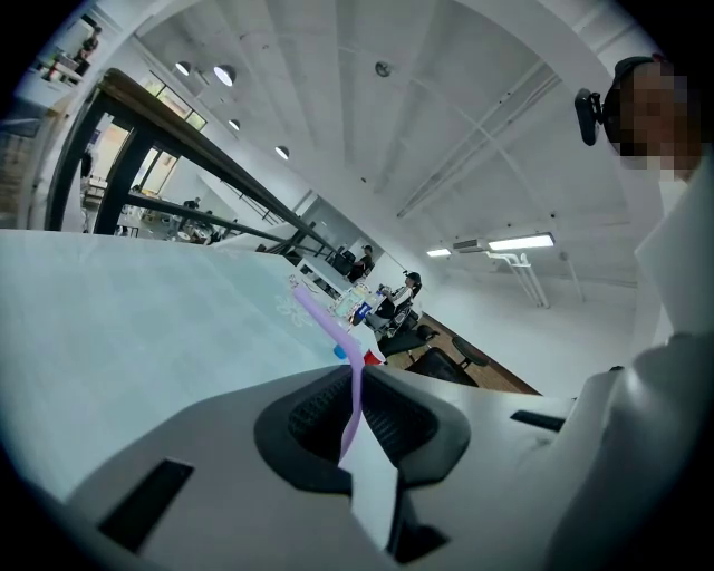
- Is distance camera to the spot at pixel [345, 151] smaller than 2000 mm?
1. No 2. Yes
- 1. No
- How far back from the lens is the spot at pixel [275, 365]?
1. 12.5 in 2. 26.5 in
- 1. 12.5 in
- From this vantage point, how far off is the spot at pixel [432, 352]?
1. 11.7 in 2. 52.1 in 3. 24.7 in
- 2. 52.1 in
